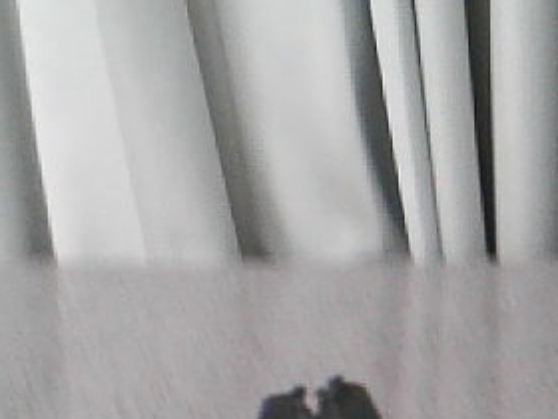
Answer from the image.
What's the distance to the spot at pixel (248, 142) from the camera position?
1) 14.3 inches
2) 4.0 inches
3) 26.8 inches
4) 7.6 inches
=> 3
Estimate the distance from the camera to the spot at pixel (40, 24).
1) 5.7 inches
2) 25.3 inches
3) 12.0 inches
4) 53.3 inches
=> 2
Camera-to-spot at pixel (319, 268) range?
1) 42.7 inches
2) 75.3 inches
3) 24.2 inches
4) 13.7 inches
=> 3
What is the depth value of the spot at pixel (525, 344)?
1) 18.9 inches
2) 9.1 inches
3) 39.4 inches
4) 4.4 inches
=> 1
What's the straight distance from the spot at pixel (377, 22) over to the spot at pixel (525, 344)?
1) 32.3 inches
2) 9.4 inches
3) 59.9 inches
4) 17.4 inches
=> 2
